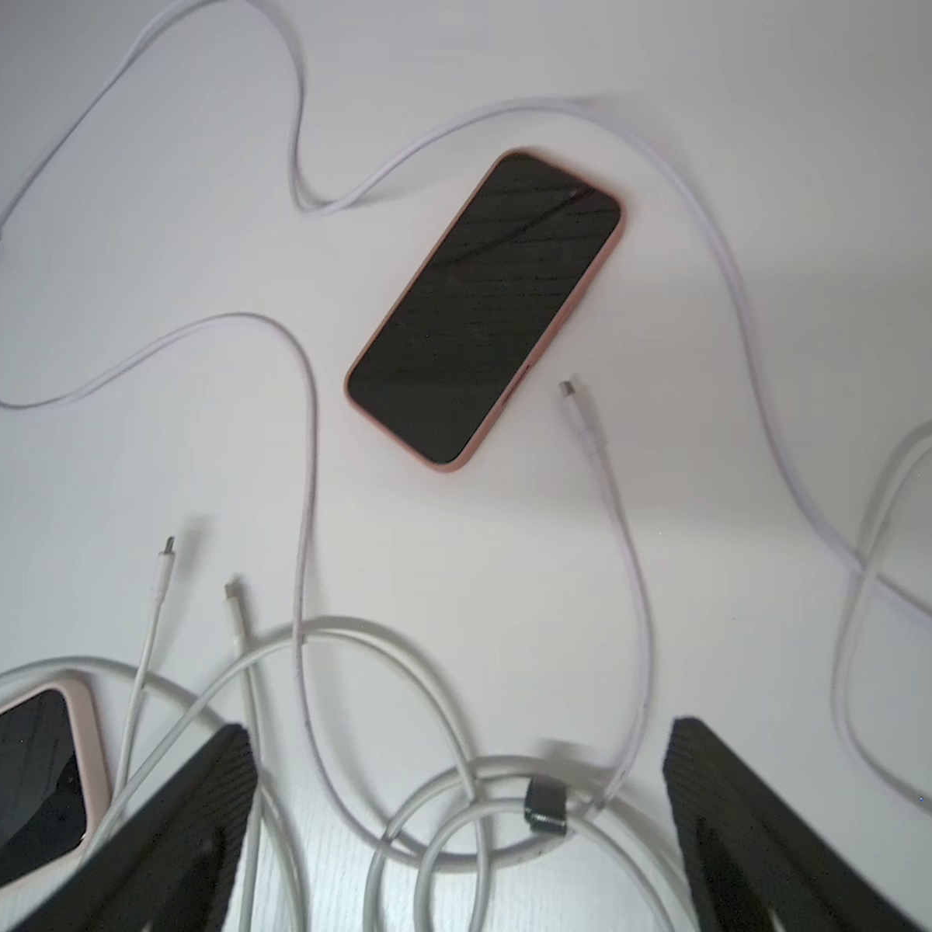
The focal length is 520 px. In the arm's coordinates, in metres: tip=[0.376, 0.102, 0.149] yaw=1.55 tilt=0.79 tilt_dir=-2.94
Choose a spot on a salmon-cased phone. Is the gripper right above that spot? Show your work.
Salmon-cased phone: at (485, 307)
Where the gripper would land: (538, 685)
Offset right in the image ≈ -0.020 m
Offset up in the image ≈ 0.163 m
Image right, in the arm's axes = (cos(yaw), sin(yaw)) = (cos(1.55), sin(1.55)) = (0.021, 1.000)
Image up, in the arm's axes = (-sin(yaw), cos(yaw)) = (-1.000, 0.021)
Move = offset right · image right + offset up · image up = -0.020 · (0.021, 1.000) + 0.163 · (-1.000, 0.021) = (-0.163, -0.017) m
Target = tip + move = (0.376, 0.102) + (-0.163, -0.017) = (0.213, 0.085) m
Length of the move = √((-0.163)² + (-0.017)²) = 0.164 m
Lined up (within 0.02 m)? 0.164 ≥ 0.02, so no
